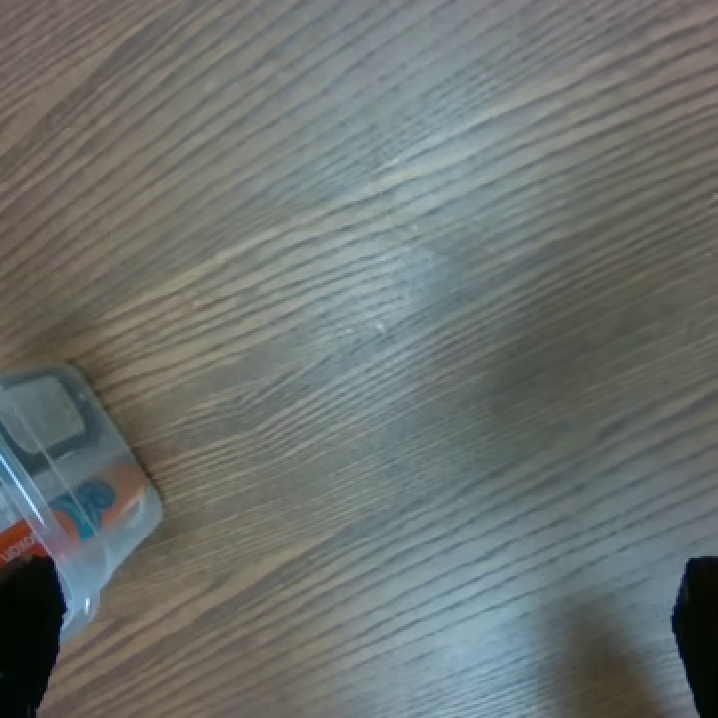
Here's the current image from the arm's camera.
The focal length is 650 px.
Relative to my fingertips, how far to the side is the container at (8, 445)? (Unit: millimetres)
=> 156 mm to the left.
Is the container at (8, 445) still farther away than 400 mm along the line the tool tip is pointing? Answer yes or no.
=> No.
